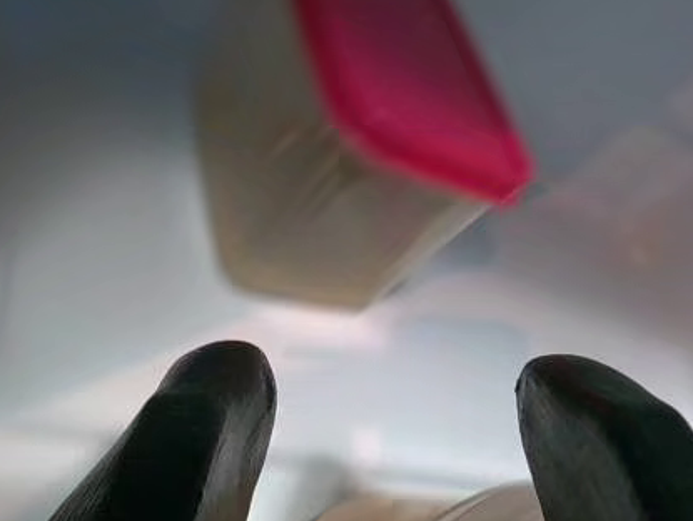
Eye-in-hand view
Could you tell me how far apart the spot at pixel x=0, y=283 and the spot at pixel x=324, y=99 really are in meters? approx. 0.091 metres
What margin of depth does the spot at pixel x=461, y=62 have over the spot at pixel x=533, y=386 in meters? approx. 0.118 metres
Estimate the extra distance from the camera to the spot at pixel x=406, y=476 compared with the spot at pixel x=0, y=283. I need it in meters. approx. 0.042 metres
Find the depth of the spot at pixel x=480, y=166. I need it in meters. approx. 0.186 metres
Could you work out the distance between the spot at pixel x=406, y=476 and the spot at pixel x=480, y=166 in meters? approx. 0.096 metres
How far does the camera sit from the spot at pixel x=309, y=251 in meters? approx. 0.197 metres
